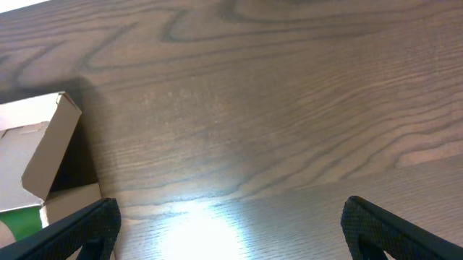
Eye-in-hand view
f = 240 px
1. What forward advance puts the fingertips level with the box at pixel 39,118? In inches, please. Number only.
8.8
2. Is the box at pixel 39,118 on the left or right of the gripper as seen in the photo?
left
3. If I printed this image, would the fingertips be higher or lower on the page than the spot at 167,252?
higher
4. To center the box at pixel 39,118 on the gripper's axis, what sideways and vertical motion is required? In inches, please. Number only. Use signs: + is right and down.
(-10.4, 1.9)
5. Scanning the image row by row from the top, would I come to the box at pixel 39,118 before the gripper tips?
yes
